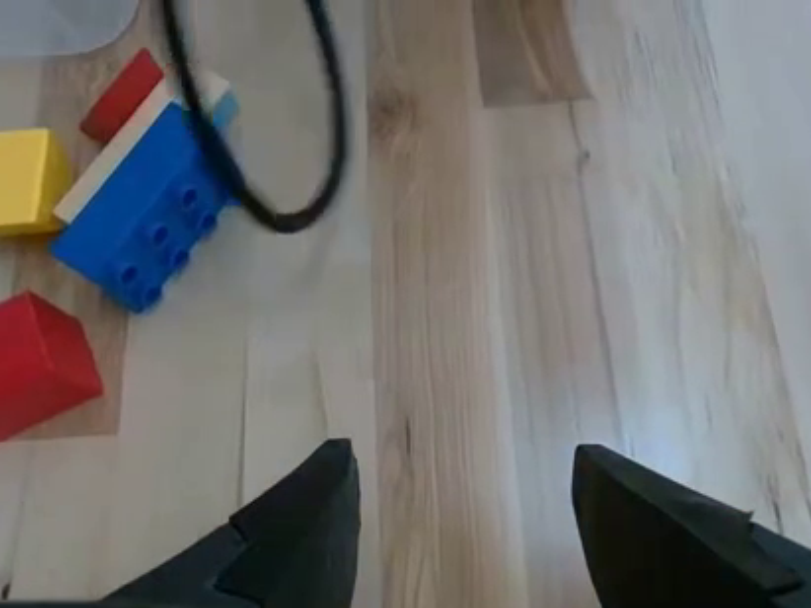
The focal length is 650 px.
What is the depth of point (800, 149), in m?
0.226
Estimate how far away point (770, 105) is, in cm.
23.2
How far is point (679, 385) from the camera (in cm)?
20.5
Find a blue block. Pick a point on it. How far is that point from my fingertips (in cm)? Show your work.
Where the fingertips would meet: pixel (474, 467), depth ≈ 10.9 cm
Blue block: pixel (137, 229), depth ≈ 20.5 cm
Forward = object depth - fingertip depth = 20.5 - 10.9 = 9.6 cm
Right of the fingertips ≈ -9.9 cm
Down from the fingertips ≈ -5.9 cm
Total distance = sqrt(forward^2 + right^2 + down^2) = sqrt(9.6^2 + (-9.9)^2 + (-5.9)^2) = 15.0 cm
